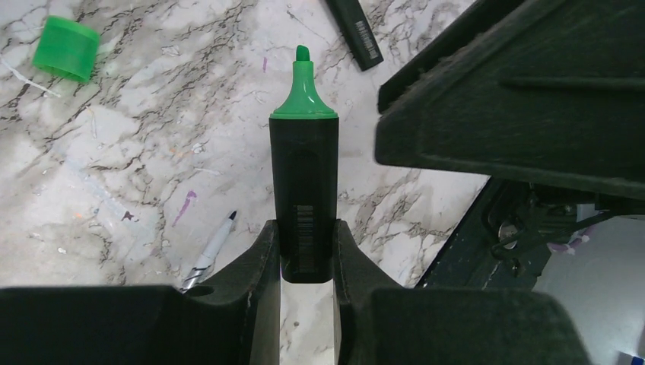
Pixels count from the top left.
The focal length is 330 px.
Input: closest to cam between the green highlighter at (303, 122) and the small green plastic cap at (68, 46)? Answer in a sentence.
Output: Comparing how far the green highlighter at (303, 122) and the small green plastic cap at (68, 46) are from the camera, the nearer is the green highlighter.
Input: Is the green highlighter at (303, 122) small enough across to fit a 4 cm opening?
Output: yes
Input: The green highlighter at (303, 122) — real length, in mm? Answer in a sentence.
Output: From one end to the other, the green highlighter at (303, 122) is roughly 97 mm.
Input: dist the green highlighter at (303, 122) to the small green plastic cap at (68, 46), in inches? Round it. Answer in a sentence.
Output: The estimated distance from the small green plastic cap at (68, 46) to the green highlighter at (303, 122) is 6 in.
